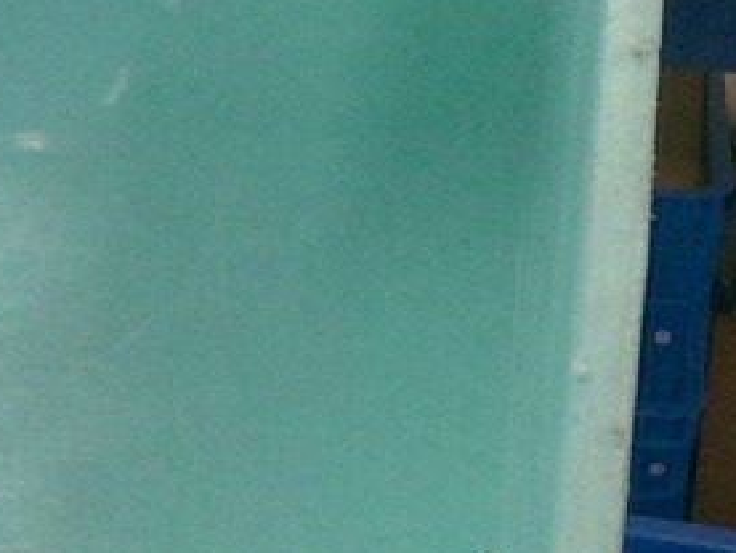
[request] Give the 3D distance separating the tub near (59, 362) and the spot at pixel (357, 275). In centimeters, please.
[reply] 4.9 cm
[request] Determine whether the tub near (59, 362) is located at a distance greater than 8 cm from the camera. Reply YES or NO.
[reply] YES
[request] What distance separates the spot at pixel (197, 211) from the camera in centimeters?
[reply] 17.5 cm
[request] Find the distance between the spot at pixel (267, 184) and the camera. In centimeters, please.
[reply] 17.4 cm
